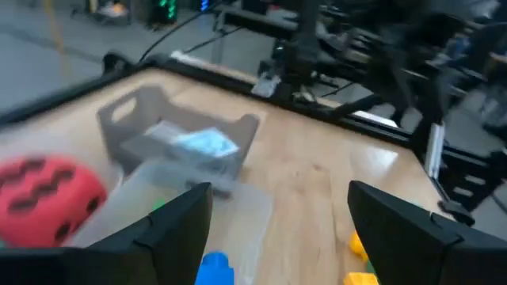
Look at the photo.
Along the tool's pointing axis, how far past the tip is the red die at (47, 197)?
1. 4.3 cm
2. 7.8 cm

2

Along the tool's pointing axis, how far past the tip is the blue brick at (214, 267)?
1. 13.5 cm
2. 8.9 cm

2

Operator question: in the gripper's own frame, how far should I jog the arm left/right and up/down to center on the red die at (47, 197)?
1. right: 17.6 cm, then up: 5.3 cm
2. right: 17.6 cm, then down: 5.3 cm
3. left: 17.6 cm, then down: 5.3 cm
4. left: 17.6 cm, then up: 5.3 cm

3

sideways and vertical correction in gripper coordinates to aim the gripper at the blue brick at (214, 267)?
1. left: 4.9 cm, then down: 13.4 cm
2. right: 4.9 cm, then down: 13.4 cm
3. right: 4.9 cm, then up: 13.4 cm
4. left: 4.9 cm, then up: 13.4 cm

1

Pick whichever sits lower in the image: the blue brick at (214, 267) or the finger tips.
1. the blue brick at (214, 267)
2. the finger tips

1

